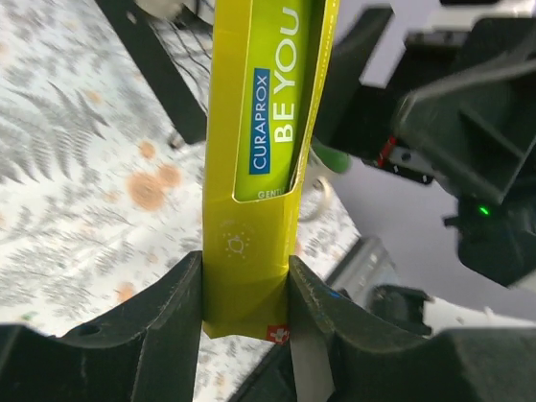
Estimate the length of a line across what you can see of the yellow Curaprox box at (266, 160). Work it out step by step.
Physical span ≈ 3.3 cm
Endpoints: (207, 156), (305, 163)
Span in pixels = √((305 - 207)² + (163 - 156)²) = 98 px
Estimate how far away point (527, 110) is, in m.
0.177
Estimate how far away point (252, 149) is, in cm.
11.6
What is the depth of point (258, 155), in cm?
11.8
